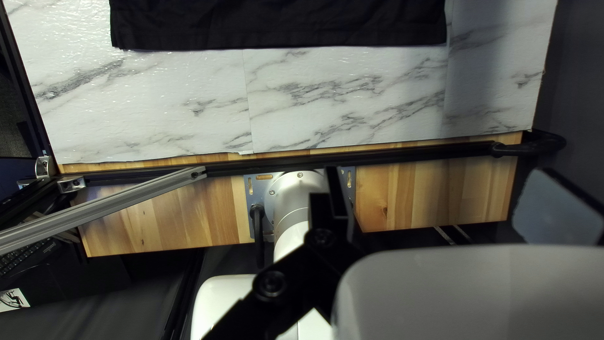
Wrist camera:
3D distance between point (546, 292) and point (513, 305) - 1 centimeter.
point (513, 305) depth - 7 centimeters.
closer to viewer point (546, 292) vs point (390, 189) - Point (546, 292).
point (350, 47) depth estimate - 49 centimeters.
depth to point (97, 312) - 90 centimeters.
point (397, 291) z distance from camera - 7 centimeters.
